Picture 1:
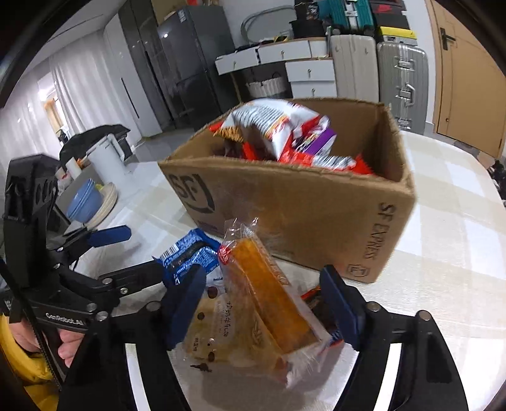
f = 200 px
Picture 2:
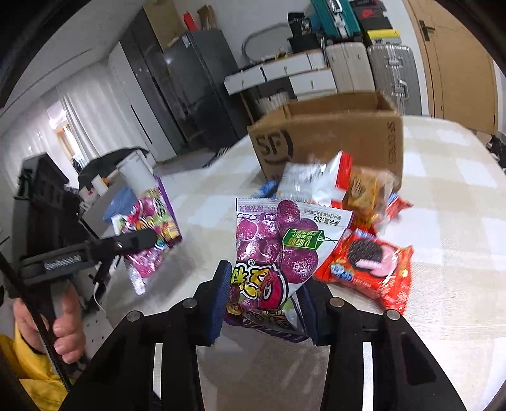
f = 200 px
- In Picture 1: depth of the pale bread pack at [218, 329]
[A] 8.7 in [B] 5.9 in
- B
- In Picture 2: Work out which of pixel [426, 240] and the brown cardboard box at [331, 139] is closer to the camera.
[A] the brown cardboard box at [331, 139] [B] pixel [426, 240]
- B
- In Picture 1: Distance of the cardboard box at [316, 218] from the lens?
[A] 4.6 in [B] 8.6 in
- A
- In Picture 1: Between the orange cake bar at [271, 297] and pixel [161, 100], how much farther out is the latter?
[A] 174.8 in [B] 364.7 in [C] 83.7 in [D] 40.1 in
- C
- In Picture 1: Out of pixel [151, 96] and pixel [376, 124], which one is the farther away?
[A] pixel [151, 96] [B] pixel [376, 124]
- A
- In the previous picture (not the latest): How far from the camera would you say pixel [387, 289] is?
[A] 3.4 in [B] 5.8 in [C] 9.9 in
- B
